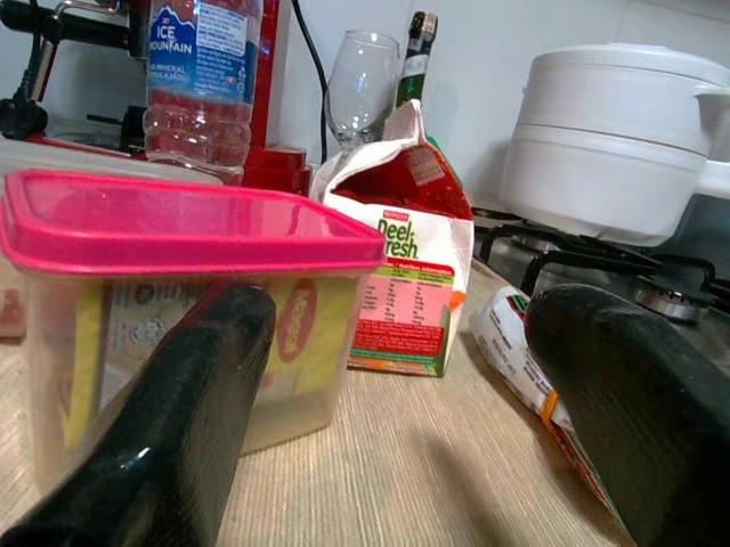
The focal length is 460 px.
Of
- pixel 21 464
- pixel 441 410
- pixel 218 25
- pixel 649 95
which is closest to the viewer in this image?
pixel 21 464

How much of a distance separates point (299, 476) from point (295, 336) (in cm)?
3.8

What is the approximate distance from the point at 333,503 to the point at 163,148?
0.780 ft

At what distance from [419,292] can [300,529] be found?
9.8cm

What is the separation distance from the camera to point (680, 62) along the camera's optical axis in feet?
1.23

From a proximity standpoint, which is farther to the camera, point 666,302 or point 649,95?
point 649,95

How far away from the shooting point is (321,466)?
0.13 meters

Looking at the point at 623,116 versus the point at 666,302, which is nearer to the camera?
the point at 666,302

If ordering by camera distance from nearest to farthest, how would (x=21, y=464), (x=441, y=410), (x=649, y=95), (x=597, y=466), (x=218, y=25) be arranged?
(x=597, y=466)
(x=21, y=464)
(x=441, y=410)
(x=218, y=25)
(x=649, y=95)

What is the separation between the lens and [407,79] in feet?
1.66

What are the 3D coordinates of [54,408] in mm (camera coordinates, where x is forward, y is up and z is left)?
(99, -30, 67)

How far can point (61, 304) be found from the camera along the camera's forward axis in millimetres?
92

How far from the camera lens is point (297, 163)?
1.540ft

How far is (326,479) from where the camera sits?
126 mm

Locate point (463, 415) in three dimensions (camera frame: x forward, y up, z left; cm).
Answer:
(16.8, -5.3, -3.7)

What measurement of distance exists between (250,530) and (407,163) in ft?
0.44

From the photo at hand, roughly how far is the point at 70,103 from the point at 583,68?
559 millimetres

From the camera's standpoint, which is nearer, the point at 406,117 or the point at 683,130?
the point at 406,117

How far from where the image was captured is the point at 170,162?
277mm

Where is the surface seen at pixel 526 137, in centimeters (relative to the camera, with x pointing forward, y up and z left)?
(46.7, 13.7, -16.7)

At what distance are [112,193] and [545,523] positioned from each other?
147 millimetres

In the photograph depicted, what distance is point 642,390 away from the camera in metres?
0.07

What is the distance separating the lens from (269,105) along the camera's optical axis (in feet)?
1.42
